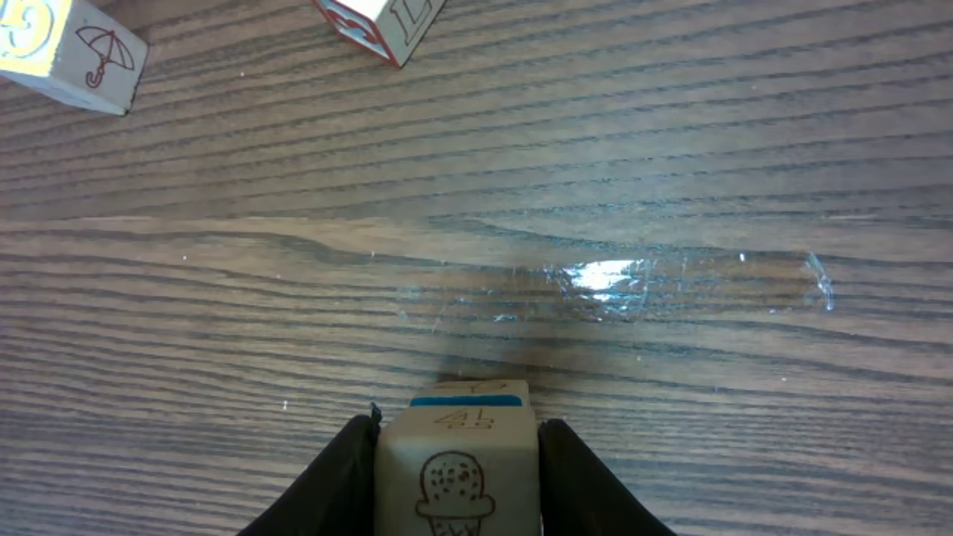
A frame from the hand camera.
How far are you from the umbrella cube at column 82, row 52? Measure from the fingertips. Measure in inches.
About 7.2 inches
